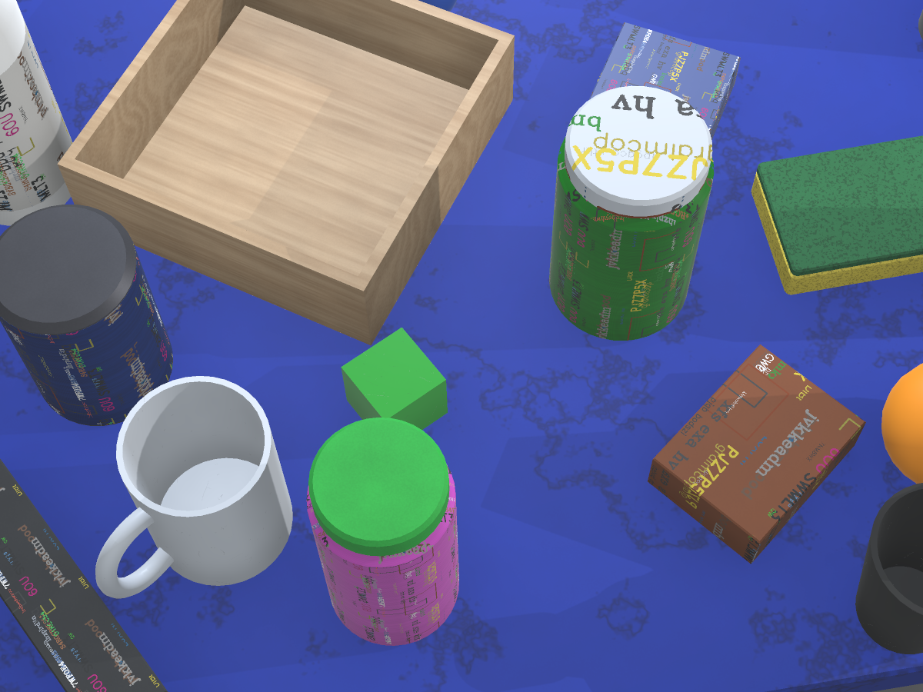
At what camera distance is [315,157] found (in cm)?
90.8

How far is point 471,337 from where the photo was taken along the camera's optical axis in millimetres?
853

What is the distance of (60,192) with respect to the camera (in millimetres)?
888

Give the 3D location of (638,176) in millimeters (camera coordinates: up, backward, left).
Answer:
(81, -738, -84)

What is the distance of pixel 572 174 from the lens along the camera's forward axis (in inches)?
29.39

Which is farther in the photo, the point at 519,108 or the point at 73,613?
the point at 519,108

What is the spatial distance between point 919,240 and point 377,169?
0.309 m

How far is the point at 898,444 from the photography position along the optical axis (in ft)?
2.545

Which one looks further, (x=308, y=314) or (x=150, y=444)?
(x=308, y=314)

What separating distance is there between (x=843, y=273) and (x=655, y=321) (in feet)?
0.361

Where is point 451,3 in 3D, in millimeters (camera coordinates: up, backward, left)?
(207, -934, 6)

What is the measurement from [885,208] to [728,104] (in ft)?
0.405

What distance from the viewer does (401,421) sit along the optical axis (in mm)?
678

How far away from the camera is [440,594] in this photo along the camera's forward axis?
0.731m

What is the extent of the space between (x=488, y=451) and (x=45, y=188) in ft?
0.963

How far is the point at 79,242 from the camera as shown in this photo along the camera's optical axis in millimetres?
755

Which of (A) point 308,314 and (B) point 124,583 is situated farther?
(A) point 308,314
